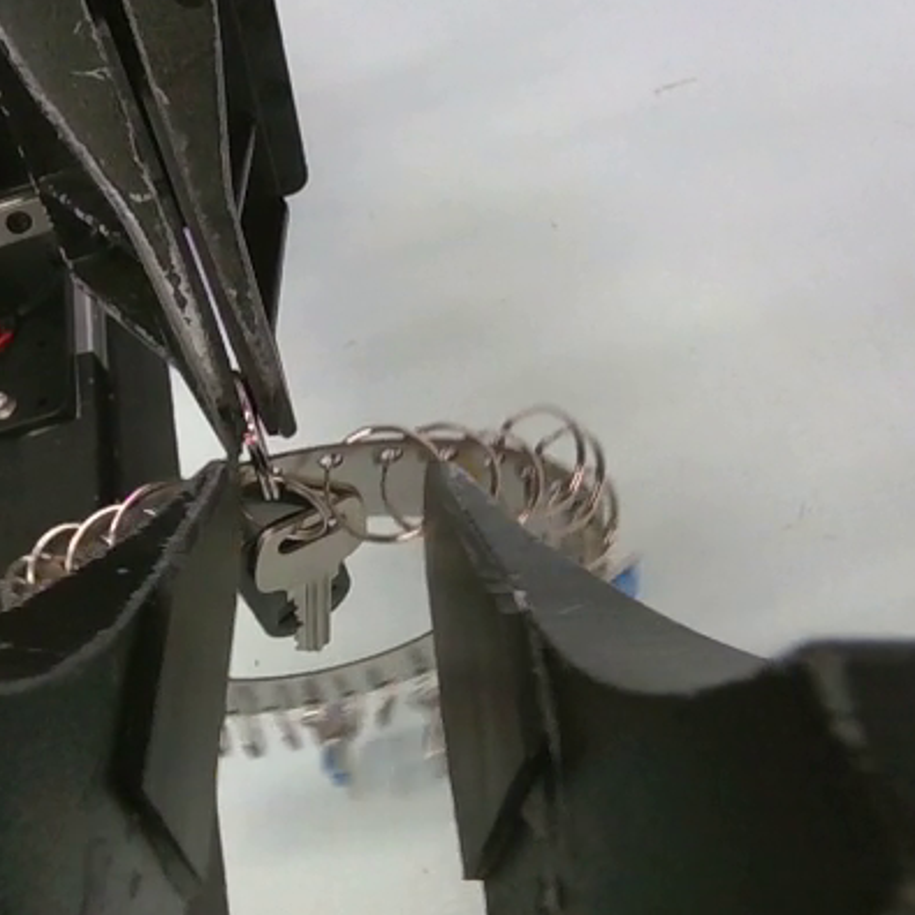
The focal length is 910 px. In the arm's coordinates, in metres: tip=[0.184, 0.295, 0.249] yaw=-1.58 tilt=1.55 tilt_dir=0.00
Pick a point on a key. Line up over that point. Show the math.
Key: at (295, 566)
Spot straight below the gripper: (465, 807)
Error right in the image ≈ -0.014 m
Error up in the image ≈ 0.000 m
Image right, in the arm's axes = (cos(yaw), sin(yaw)) = (cos(-1.58), sin(-1.58)) = (-0.009, -1.000)
Image up, in the arm's axes = (-sin(yaw), cos(yaw)) = (1.000, -0.009)
Move = error right × image right + error up × image up = -0.014 × (-0.009, -1.000) + 0.000 × (1.000, -0.009) = (0.000, 0.014) m
Goal = tip + move = (0.184, 0.295) + (0.000, 0.014) = (0.184, 0.309) m
Length of the move = √(0.000² + 0.014²) = 0.014 m
Already lined up (within 0.02 m)? 0.014 < 0.02, so yes
